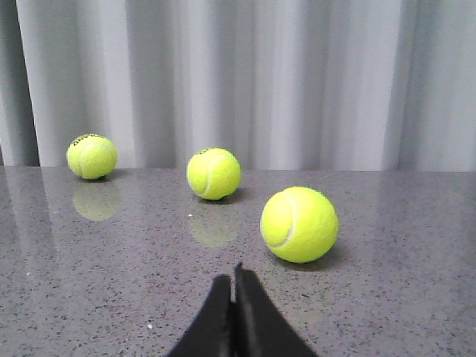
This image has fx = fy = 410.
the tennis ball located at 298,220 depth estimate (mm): 336
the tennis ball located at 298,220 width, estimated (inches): 2.6
